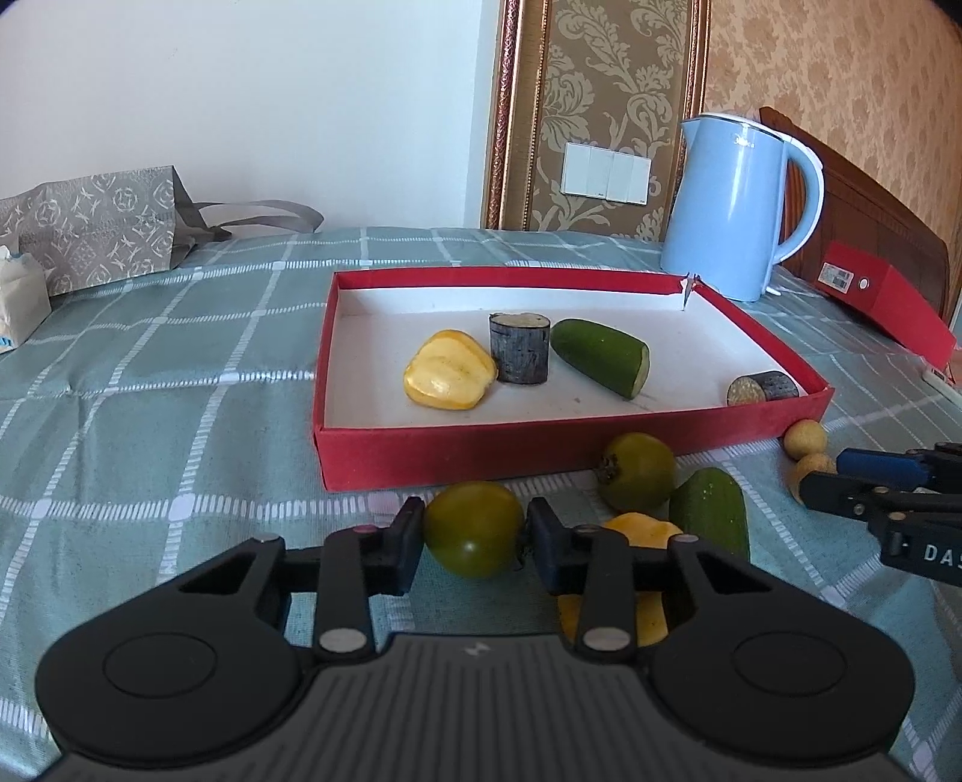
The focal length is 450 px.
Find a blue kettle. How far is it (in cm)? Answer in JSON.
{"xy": [723, 231], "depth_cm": 47.0}
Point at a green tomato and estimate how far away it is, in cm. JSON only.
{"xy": [475, 520], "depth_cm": 13.5}
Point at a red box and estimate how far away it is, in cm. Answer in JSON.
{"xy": [376, 438], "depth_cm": 16.7}
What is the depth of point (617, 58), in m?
0.576
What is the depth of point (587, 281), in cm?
36.3
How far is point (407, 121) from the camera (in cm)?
64.9
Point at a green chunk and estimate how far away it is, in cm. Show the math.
Pixel: (606, 354)
Edges: (586, 376), (613, 328)
Size in pixels = sqrt((613 - 586)**2 + (376 - 328)**2) = 55 px
True size ~ 3.3 cm
Distance = focal length * true size / size in pixels = 450 * 3.3 / 55 = 27.0 cm
